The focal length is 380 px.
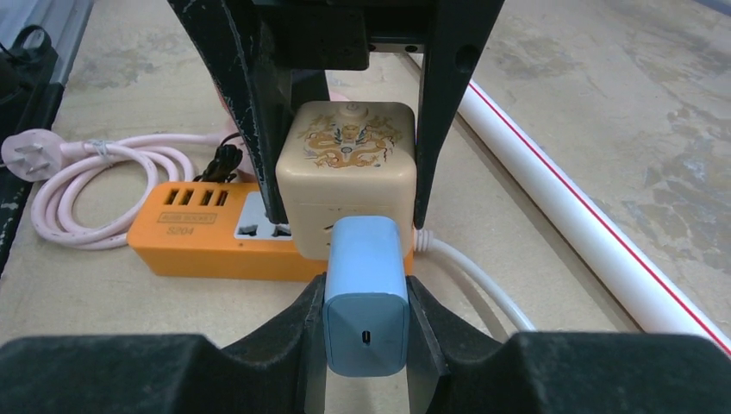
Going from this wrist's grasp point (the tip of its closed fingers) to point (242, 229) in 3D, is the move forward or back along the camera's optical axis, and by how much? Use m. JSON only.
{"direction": "forward", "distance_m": 0.057}

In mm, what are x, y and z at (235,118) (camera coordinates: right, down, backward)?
(-53, -36, -143)

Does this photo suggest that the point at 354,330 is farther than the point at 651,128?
No

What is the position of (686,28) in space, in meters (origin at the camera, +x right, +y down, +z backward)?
(0.339, -0.198, -0.400)

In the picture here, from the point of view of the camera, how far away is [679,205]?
9.64 inches

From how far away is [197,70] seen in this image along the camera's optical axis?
0.374 meters

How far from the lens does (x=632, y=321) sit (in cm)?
19.6

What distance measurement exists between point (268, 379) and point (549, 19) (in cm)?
49.4

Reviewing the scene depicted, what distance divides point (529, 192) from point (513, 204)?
0.042 feet

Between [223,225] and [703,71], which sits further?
[703,71]

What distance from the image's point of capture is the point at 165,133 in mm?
310

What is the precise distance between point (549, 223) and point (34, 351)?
25.0 centimetres

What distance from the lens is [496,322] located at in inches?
7.82

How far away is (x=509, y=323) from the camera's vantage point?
197 millimetres

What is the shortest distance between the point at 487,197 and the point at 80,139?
0.331 meters

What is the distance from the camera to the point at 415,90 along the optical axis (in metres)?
0.339

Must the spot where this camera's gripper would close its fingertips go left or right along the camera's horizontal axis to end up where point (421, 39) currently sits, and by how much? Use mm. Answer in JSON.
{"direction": "right", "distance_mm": 24}

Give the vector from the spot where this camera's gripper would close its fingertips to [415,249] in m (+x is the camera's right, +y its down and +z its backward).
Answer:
(0.027, -0.004, -0.078)

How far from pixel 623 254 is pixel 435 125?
132 millimetres

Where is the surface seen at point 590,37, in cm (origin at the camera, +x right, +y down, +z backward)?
(23.2, -18.6, -39.3)

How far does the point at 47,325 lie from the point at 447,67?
246 mm

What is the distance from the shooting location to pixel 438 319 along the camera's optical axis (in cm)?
9.1

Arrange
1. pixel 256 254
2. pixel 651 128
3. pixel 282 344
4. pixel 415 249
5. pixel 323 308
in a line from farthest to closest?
pixel 651 128 > pixel 415 249 > pixel 256 254 > pixel 323 308 > pixel 282 344

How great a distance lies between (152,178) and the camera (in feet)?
0.870

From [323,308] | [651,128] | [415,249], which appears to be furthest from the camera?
[651,128]

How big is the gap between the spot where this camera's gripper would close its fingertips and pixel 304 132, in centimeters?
6.6

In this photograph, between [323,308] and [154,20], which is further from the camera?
[154,20]
